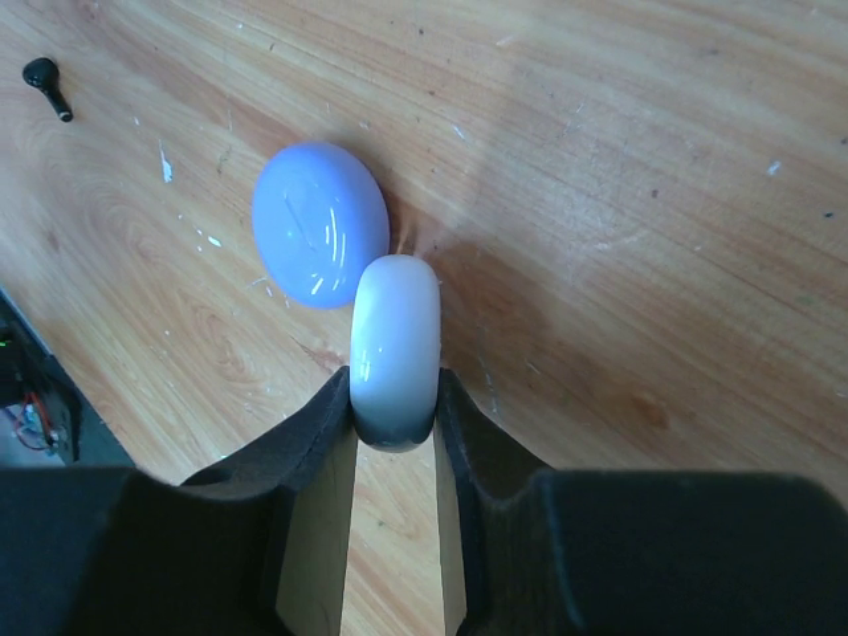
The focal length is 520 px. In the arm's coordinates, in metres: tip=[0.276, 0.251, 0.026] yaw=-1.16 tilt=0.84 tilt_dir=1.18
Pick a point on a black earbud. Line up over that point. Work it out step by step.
Black earbud: at (43, 72)
Going straight down, the gripper lands at: (425, 368)
Offset right in the picture ≈ -0.239 m
Offset up in the picture ≈ 0.103 m
Picture right, in the arm's axes = (cos(yaw), sin(yaw)) = (cos(-1.16), sin(-1.16)) = (0.399, -0.917)
Picture up, in the arm's axes = (-sin(yaw), cos(yaw)) = (0.917, 0.399)
Move = offset right × picture right + offset up × picture up = -0.239 × (0.399, -0.917) + 0.103 × (0.917, 0.399) = (-0.001, 0.260) m
Target = tip + move = (0.276, 0.251) + (-0.001, 0.260) = (0.275, 0.511) m
Length of the move = √((-0.001)² + 0.260²) = 0.260 m
Lined up before moving (within 0.02 m)? 0.260 ≥ 0.02, so no
